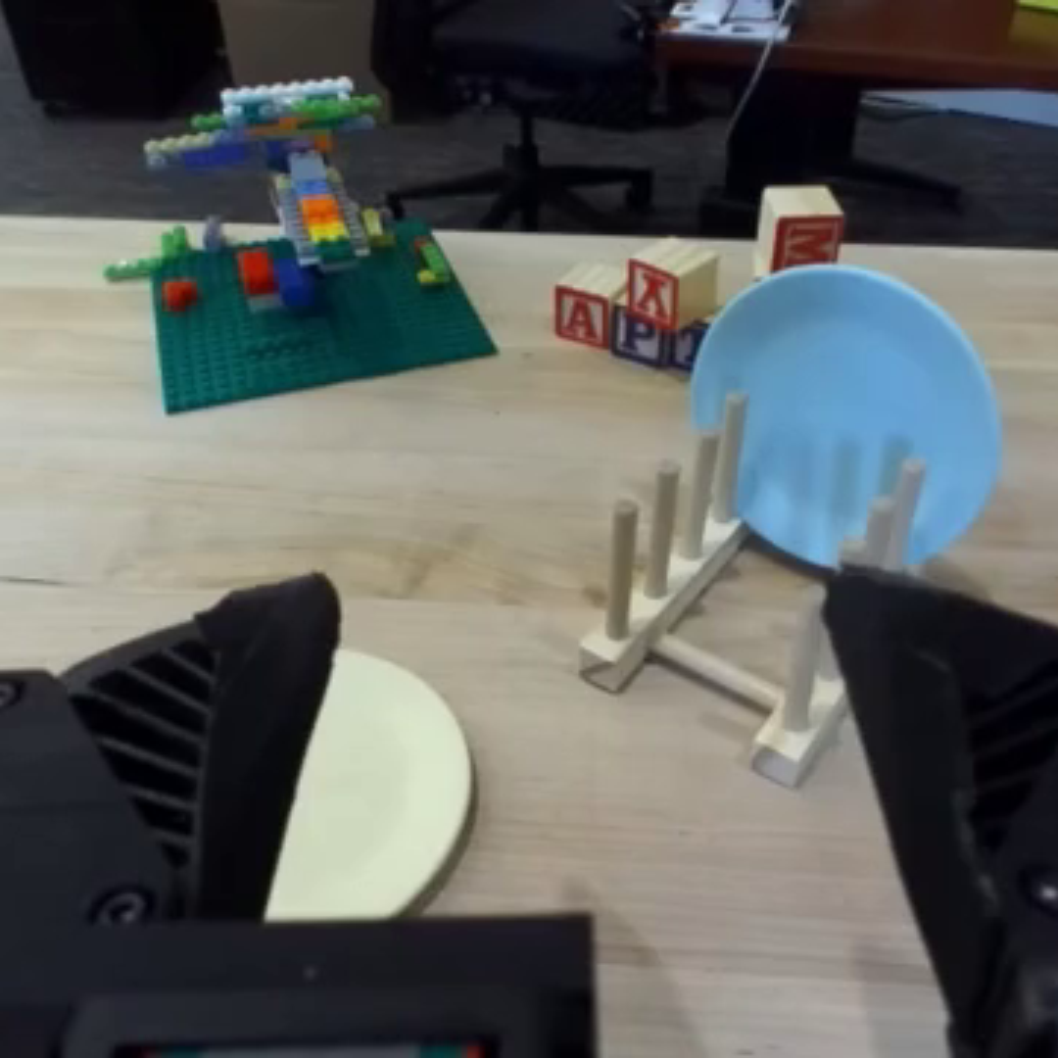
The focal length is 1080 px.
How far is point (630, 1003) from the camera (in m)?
0.288
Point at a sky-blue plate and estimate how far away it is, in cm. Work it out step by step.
Position in the image: (844, 354)
Edge pixels: (774, 277), (926, 556)
Span in pixels = √((926 − 774)² + (556 − 277)²) = 318 px
Real span ≈ 11.2 cm
Distance = focal length × real span ÷ span in pixels = 1080 × 11.2 ÷ 318 = 38.0 cm
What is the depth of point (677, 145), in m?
3.009
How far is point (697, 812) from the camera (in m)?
0.335
